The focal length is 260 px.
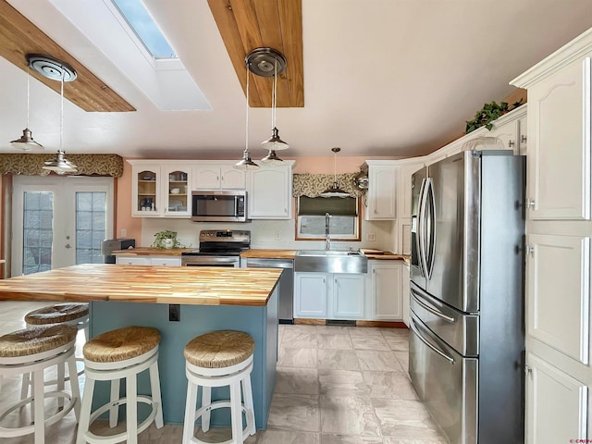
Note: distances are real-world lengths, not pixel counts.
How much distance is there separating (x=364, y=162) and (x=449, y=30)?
2.46 metres

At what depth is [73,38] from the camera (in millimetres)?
1553

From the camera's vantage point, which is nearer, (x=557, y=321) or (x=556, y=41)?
(x=557, y=321)

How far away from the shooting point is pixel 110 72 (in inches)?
74.9

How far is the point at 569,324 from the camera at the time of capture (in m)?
1.11

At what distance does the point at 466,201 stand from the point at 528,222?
317 millimetres

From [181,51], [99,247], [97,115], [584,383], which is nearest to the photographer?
[584,383]

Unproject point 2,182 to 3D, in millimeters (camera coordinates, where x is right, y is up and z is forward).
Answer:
(-4811, 644, 4262)

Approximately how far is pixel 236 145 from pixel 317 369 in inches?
115

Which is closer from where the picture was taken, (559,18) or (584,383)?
(584,383)

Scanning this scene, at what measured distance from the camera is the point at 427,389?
181 centimetres

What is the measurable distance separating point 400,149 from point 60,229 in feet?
18.1

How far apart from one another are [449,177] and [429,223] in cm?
34

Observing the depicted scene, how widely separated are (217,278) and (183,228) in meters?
2.70

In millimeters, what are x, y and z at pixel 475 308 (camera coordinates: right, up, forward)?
(990, -476, 1432)

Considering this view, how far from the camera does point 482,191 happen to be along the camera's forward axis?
142 centimetres

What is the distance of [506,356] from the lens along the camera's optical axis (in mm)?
1427

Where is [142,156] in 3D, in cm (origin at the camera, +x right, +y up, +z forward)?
(-246, 105, 418)

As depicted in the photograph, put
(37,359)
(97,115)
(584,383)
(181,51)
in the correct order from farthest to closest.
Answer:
(97,115) → (181,51) → (37,359) → (584,383)

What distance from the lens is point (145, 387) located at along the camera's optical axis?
5.65 ft

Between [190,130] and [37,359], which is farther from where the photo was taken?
[190,130]

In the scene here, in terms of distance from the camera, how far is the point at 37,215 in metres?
4.32

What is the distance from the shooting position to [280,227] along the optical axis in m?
4.07
